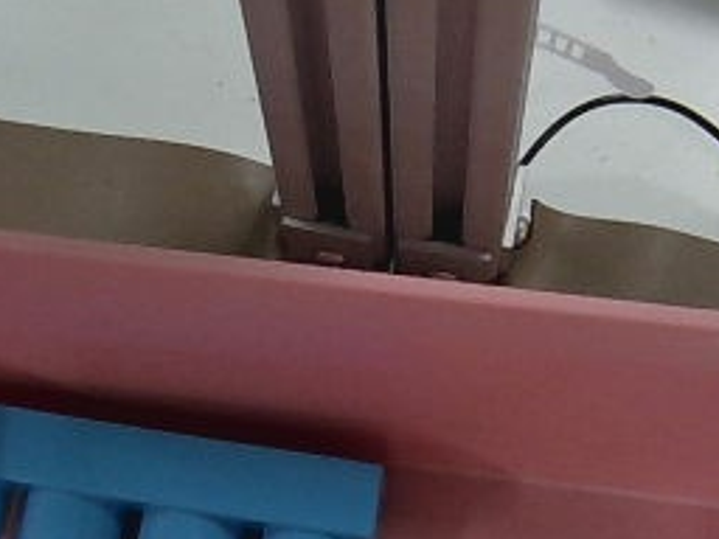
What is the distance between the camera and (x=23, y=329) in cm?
31.6

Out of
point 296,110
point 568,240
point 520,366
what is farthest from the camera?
point 568,240

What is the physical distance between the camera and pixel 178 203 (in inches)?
15.56

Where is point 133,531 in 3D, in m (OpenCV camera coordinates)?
(-0.062, 0.071, 0.349)

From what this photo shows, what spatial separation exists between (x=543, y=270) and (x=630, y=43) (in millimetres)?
199

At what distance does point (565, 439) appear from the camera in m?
0.325

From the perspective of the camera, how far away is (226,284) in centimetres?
27.8

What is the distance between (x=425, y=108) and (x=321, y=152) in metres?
0.042

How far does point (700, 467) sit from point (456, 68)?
0.400ft

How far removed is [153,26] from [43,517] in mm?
285

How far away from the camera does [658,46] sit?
21.36 inches

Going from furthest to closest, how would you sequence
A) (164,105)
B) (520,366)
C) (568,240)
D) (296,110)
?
(164,105) → (568,240) → (296,110) → (520,366)

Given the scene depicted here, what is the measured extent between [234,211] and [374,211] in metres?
0.058

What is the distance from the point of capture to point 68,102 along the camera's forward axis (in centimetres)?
54.5

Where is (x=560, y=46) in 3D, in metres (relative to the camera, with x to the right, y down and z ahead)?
(0.083, -0.092, 0.545)

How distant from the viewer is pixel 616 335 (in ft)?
0.893

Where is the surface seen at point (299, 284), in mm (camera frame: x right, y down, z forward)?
(-13, 3, 273)

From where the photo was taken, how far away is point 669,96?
0.532 metres

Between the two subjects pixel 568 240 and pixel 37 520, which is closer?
pixel 37 520

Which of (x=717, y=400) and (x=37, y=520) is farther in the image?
(x=37, y=520)

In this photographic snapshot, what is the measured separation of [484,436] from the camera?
1.086 ft

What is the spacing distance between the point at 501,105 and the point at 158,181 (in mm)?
142
